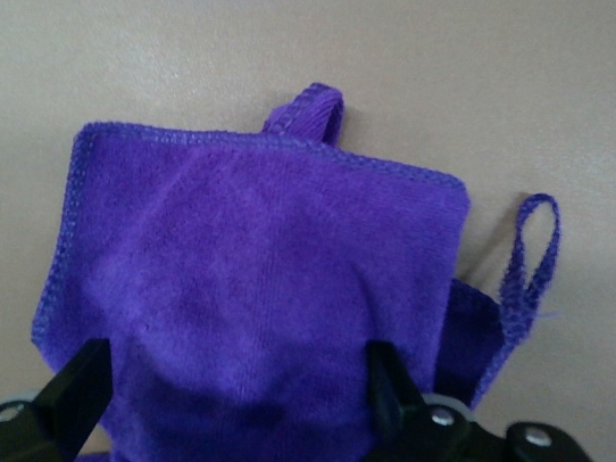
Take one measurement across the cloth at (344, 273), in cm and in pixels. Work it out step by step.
True size: about 17.0 cm
Opposite edges: (49, 273), (552, 273)
Apparent size = 552 - 49 = 503 px
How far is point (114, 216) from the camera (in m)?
0.144
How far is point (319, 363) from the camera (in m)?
0.129
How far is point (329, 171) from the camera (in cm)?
12.6
